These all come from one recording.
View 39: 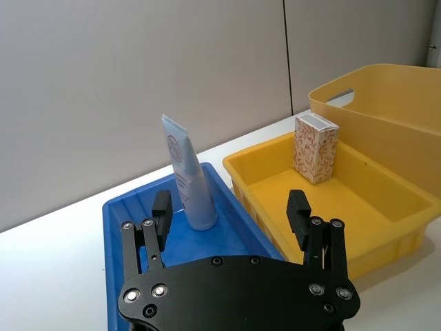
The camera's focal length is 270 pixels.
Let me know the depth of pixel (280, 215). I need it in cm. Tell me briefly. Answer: Maybe 41.0 centimeters.
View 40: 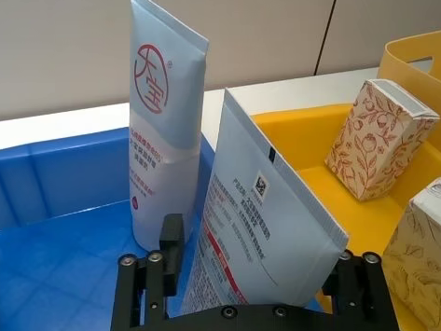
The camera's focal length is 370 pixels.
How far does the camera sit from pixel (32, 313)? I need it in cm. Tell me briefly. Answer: Looks like 24.1 centimeters.
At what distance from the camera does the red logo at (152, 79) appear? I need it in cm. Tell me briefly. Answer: Roughly 21.2 centimeters.
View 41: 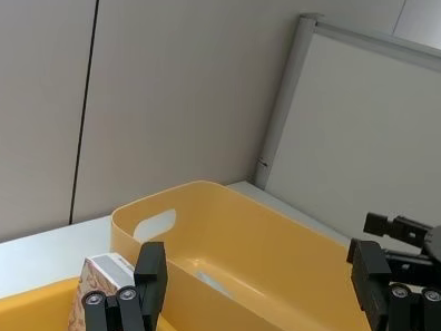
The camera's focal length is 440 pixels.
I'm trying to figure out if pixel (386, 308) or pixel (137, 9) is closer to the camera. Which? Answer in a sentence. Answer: That would be pixel (386, 308).
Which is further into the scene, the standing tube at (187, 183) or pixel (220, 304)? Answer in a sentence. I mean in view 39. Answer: The standing tube at (187, 183) is the more distant one.
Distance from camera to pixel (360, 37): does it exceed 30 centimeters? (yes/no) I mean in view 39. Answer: yes
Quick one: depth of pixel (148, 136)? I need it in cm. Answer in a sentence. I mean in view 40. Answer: It's about 23.2 centimeters away.
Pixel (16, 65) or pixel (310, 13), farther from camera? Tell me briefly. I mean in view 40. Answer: Pixel (310, 13), I'd say.
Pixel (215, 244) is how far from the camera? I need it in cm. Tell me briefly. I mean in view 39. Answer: About 39.0 centimeters.
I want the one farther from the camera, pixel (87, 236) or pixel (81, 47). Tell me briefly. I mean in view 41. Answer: Pixel (87, 236), I'd say.
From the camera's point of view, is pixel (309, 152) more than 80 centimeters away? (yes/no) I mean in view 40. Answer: no
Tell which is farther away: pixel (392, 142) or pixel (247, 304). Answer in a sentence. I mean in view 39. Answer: I think pixel (392, 142).
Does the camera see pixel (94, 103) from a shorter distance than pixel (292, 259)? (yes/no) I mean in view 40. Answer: no
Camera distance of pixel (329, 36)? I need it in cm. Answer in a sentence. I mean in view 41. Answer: It's 80.9 centimeters away.
